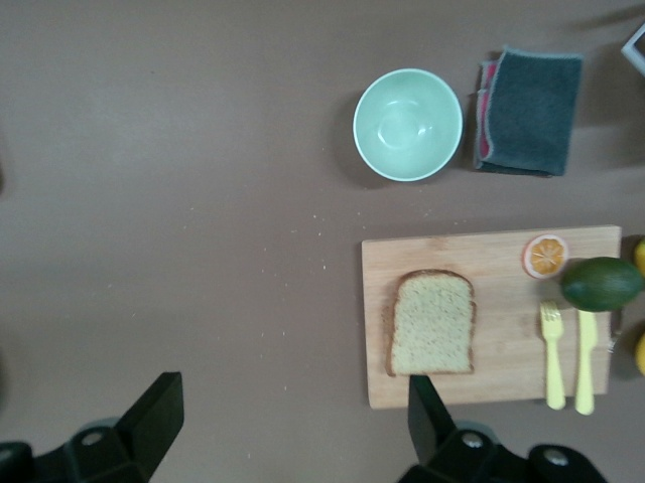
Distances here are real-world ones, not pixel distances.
the point at column 527, row 391 to the point at column 474, row 82 straight line - 420 mm
depth of the point at column 202, row 340 - 538 mm
the point at column 71, row 435 depth - 569 mm
dist the point at column 71, row 435 to the point at column 273, row 219 - 445 mm
depth of the point at column 0, row 227 - 508 mm
